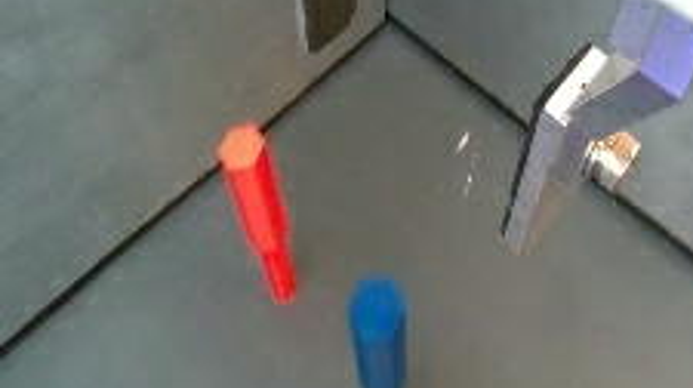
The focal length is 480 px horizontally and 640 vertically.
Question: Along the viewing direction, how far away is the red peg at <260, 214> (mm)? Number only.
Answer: 250

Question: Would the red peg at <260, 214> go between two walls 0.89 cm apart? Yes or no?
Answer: no

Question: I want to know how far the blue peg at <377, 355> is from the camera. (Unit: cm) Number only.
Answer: 19.5

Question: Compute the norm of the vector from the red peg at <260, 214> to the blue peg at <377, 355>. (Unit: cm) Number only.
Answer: 9.3

